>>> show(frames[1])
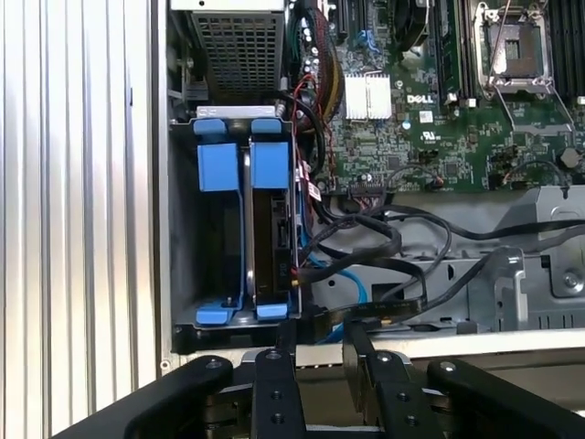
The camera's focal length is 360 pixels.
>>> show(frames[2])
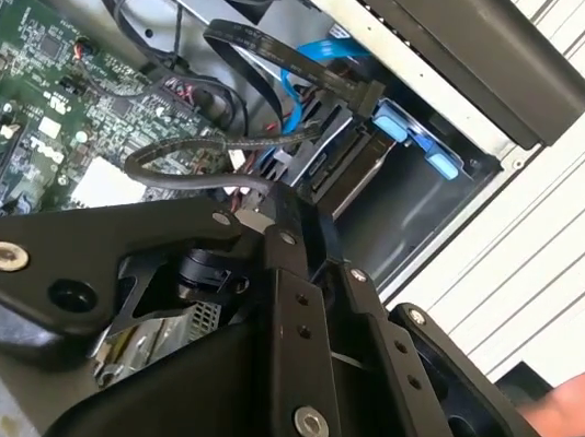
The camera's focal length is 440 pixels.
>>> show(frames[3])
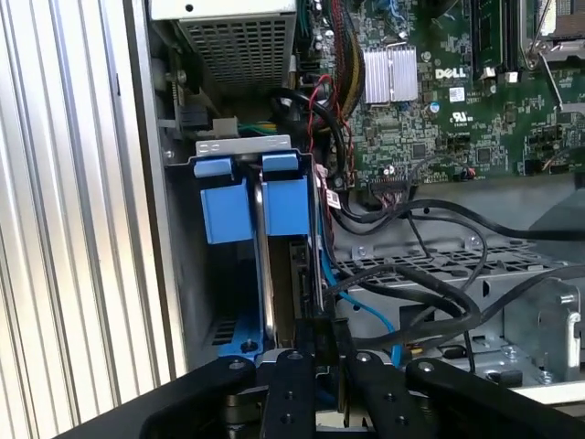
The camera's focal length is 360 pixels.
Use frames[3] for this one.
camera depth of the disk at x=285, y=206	17.2 centimeters
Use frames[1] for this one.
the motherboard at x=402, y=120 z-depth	34.8 centimeters
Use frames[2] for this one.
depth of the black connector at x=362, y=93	16.7 centimeters
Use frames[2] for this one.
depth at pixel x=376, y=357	8.9 centimeters
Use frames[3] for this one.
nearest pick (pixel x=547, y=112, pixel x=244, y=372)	Pixel x=244, y=372
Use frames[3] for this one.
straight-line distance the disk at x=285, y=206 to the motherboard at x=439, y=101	21.0 centimeters
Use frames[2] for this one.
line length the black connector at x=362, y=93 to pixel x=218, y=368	12.4 centimeters
